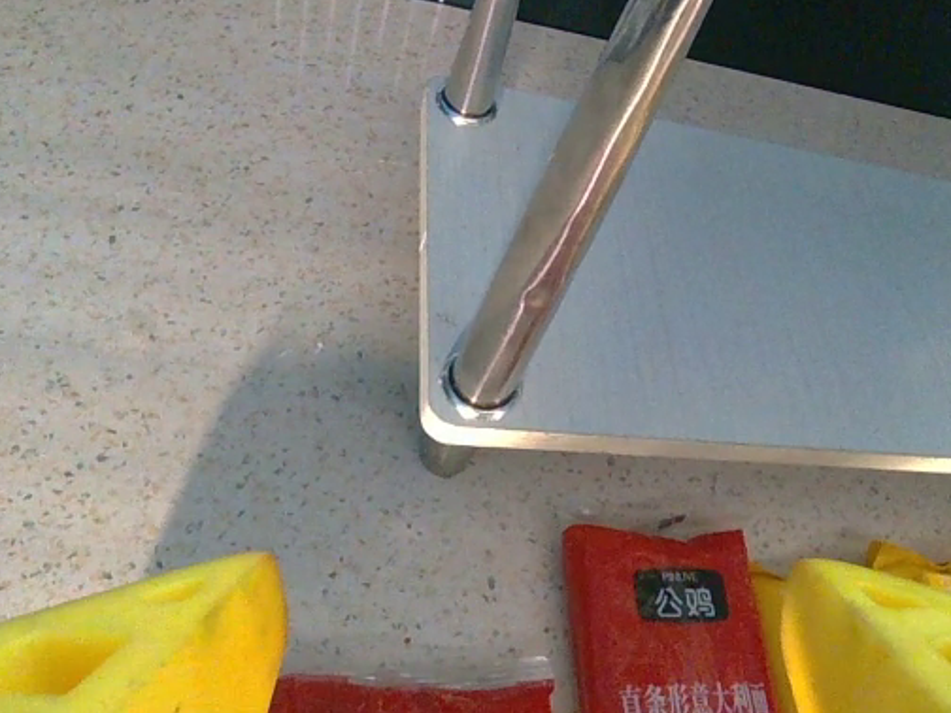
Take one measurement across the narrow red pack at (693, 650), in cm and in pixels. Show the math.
Actual span ≈ 7.7 cm
Edges: (575, 665), (761, 643)
Apparent span = √((761 − 575)² + (665 − 643)²) = 187 px
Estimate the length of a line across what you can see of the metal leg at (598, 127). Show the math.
Actual span ≈ 1.8 cm
Edges: (573, 115), (637, 147)
Apparent span = √((637 − 573)² + (147 − 115)²) = 72 px
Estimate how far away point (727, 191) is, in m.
0.390
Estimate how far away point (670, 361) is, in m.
0.314
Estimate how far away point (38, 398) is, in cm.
29.0
